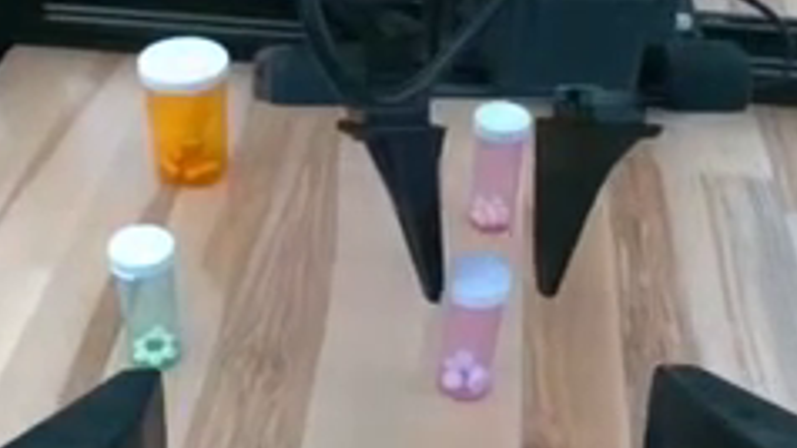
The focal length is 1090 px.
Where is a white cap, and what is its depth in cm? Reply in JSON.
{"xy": [179, 61], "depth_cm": 54.5}
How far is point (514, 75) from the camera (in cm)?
37.9
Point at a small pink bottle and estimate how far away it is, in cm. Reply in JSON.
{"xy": [477, 292], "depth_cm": 41.8}
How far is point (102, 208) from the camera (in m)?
0.56
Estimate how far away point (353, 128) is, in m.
0.40
